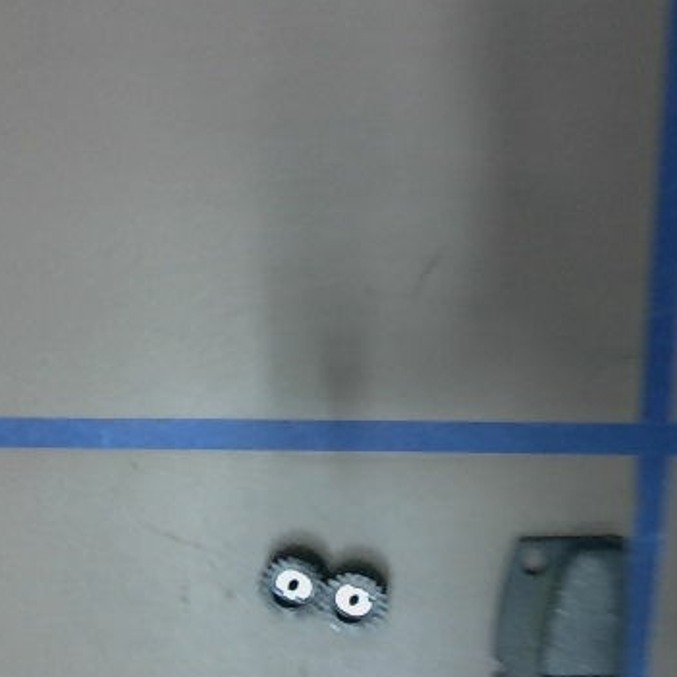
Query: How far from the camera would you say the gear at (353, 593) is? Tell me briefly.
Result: 11 inches from the camera.
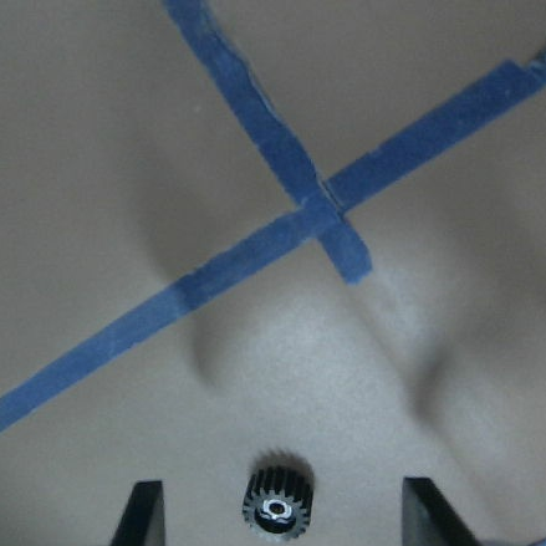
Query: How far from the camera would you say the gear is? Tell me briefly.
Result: 7 inches from the camera.
